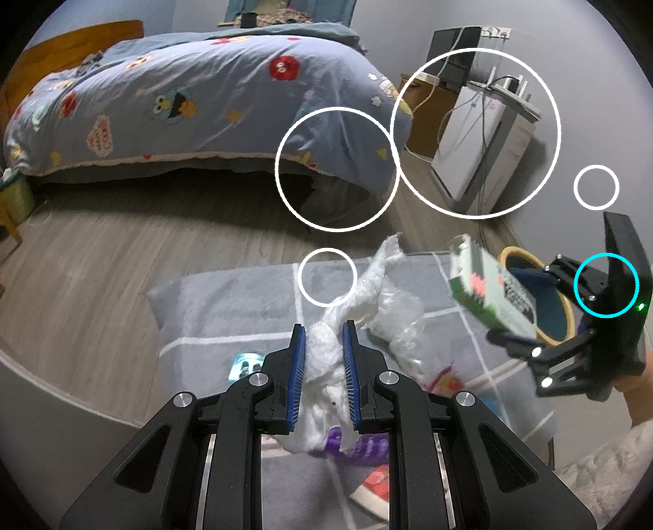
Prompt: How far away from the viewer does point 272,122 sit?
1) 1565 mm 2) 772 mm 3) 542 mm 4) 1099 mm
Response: 3

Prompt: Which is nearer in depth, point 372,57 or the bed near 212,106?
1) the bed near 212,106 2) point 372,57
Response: 1

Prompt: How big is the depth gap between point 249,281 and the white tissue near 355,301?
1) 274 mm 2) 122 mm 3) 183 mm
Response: 3

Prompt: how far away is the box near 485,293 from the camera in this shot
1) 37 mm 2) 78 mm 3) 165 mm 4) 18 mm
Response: 3

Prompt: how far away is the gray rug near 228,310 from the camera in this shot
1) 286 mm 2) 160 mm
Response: 1

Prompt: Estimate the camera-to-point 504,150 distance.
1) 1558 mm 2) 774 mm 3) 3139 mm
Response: 2

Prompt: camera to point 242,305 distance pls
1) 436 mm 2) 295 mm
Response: 2

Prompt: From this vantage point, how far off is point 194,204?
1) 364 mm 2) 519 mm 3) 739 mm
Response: 3

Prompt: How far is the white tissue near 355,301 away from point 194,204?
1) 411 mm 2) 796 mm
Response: 2

